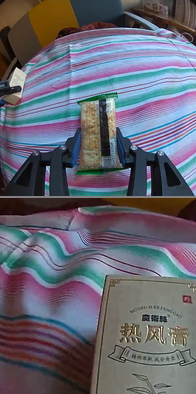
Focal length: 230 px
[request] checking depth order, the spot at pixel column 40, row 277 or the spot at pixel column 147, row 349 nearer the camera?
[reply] The spot at pixel column 147, row 349 is closer to the camera.
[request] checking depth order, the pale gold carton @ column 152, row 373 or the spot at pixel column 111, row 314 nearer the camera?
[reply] The pale gold carton @ column 152, row 373 is closer to the camera.
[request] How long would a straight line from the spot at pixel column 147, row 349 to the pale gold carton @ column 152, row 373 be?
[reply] Just about 1.2 cm.
